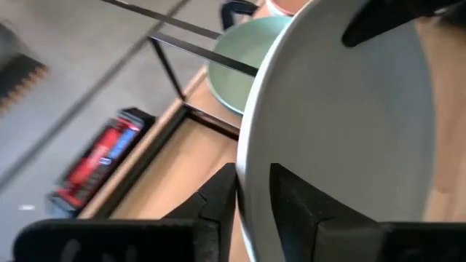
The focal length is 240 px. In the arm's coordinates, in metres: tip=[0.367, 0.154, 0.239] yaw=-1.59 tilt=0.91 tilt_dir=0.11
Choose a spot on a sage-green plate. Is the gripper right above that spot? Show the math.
Sage-green plate: pixel (245, 43)
Spot straight below the gripper: (256, 174)
Offset right in the picture ~ -0.018 m
Offset up in the picture ~ 0.282 m
Picture right, in the arm's axes = (cos(yaw), sin(yaw)) = (cos(-1.59), sin(-1.59)) = (-0.019, -1.000)
Picture up, in the arm's axes = (-sin(yaw), cos(yaw)) = (1.000, -0.019)
Move = offset right * picture right + offset up * picture up = -0.018 * (-0.019, -1.000) + 0.282 * (1.000, -0.019) = (0.282, 0.013) m
Goal = tip + move = (0.367, 0.154) + (0.282, 0.013) = (0.649, 0.167) m
Length of the move = sqrt(0.282**2 + 0.013**2) = 0.282 m
Lined up (within 0.02 m)? 0.282 >= 0.02, so no
